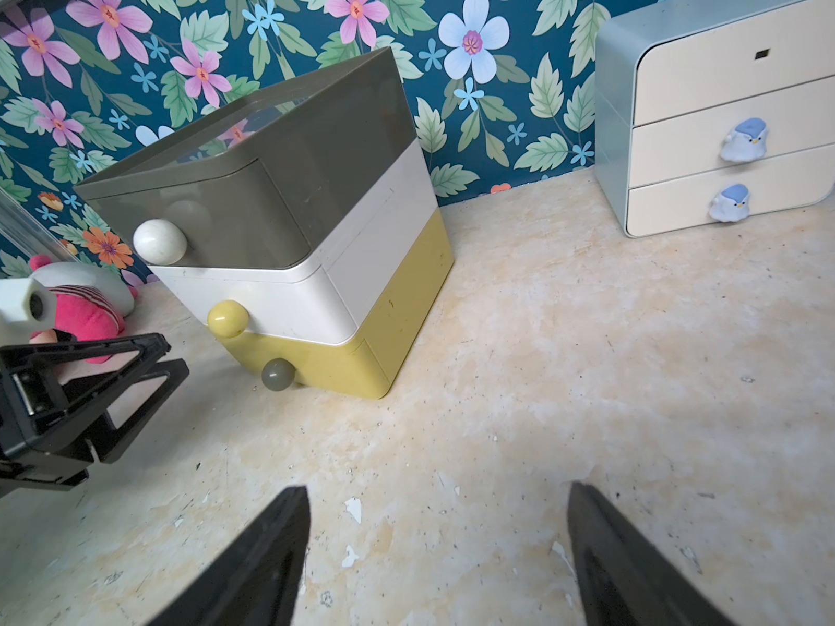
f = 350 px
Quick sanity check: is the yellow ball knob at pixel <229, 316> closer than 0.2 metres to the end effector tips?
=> No.
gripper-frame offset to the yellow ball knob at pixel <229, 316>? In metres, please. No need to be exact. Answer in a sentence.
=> The fingertips will meet the yellow ball knob at pixel <229, 316> after a gripper-frame move of 0.16 metres left, 0.04 metres down and 0.18 metres forward.
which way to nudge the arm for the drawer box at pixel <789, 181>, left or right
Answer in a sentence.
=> Relative to the end effector, the drawer box at pixel <789, 181> falls on the right.
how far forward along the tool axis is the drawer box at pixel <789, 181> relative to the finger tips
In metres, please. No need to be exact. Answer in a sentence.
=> Along where the gripper points, the separation between its tips and the drawer box at pixel <789, 181> is 0.27 metres.
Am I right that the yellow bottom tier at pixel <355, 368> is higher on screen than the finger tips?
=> Yes.
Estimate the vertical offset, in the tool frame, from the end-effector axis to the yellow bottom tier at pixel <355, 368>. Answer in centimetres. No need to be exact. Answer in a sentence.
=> In the gripper's own frame, the vertical correction needed to align with the yellow bottom tier at pixel <355, 368> is 8 centimetres down.
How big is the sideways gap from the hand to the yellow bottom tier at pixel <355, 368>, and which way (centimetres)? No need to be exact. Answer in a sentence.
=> To be in line with the yellow bottom tier at pixel <355, 368>, the fingertips should slide 6 centimetres left.
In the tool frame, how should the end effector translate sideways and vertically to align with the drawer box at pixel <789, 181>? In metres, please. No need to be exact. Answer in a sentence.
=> The alignment correction needed for the drawer box at pixel <789, 181> in the gripper frame is 0.32 metres right and 0.04 metres up.
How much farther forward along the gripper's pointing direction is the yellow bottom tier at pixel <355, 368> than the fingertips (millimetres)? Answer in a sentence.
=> Along the tool axis, the yellow bottom tier at pixel <355, 368> sits beyond the tool tip by 174 millimetres.
